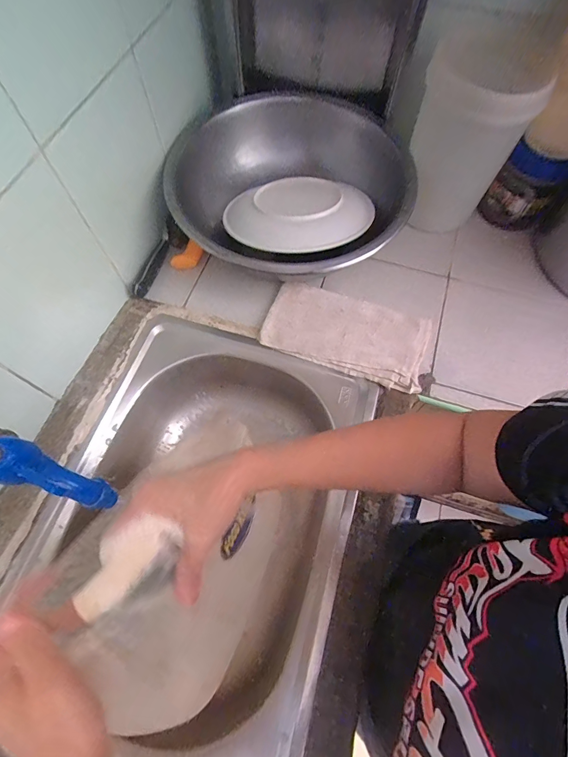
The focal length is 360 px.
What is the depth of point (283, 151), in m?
0.527
